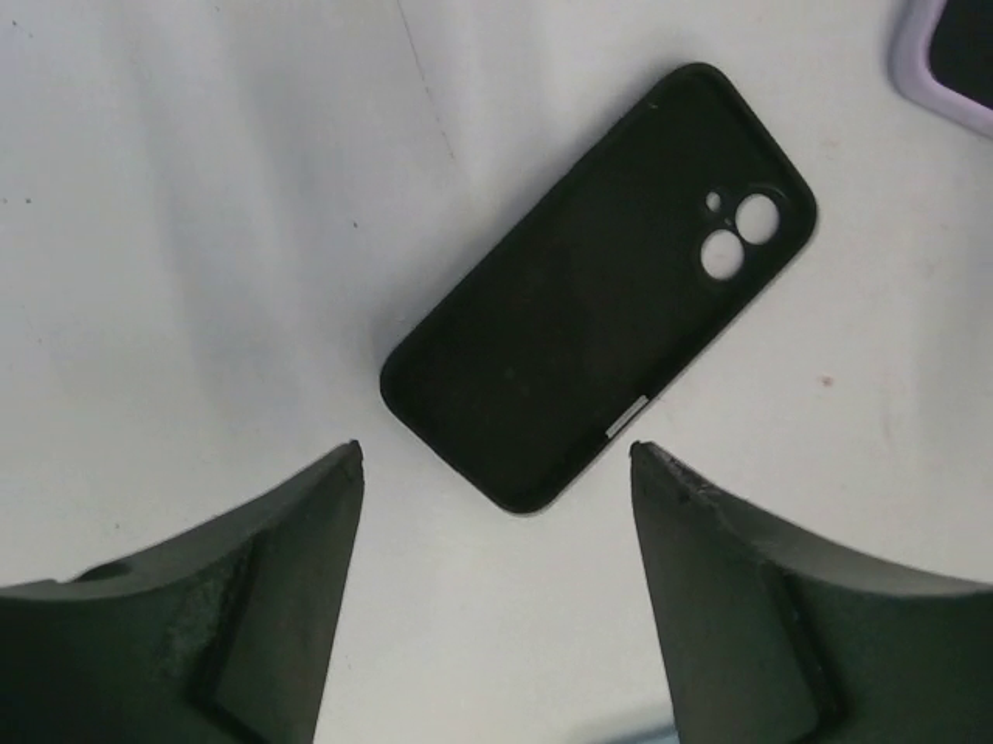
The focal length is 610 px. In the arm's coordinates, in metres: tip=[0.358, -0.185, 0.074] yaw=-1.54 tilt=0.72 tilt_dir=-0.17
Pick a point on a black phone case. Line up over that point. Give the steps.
Black phone case: pixel (581, 316)
Going straight down, the gripper lands at: (468, 399)
Gap right in the picture ≈ 0.040 m
Gap up in the picture ≈ 0.027 m
Picture right, in the arm's axes = (cos(yaw), sin(yaw)) = (cos(-1.54), sin(-1.54)) = (0.031, -1.000)
Picture up, in the arm's axes = (-sin(yaw), cos(yaw)) = (1.000, 0.031)
Move = gap right × picture right + gap up × picture up = 0.040 × (0.031, -1.000) + 0.027 × (1.000, 0.031) = (0.028, -0.039) m
Target = tip + move = (0.358, -0.185) + (0.028, -0.039) = (0.386, -0.224) m
Distance to move = √(0.028² + (-0.039)²) = 0.048 m
Lined up before the move (within 0.02 m)? 0.048 ≥ 0.02, so no
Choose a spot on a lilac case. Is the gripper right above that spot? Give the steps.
Lilac case: pixel (916, 78)
Going straight down, the gripper lands at: (468, 399)
Gap right in the picture ≈ 0.155 m
Gap up in the picture ≈ 0.105 m
Picture right, in the arm's axes = (cos(yaw), sin(yaw)) = (cos(-1.54), sin(-1.54)) = (0.031, -1.000)
Picture up, in the arm's axes = (-sin(yaw), cos(yaw)) = (1.000, 0.031)
Move = gap right × picture right + gap up × picture up = 0.155 × (0.031, -1.000) + 0.105 × (1.000, 0.031) = (0.110, -0.152) m
Target = tip + move = (0.358, -0.185) + (0.110, -0.152) = (0.468, -0.337) m
Distance to move = √(0.110² + (-0.152)²) = 0.188 m
Lined up (within 0.02 m)? 0.188 ≥ 0.02, so no
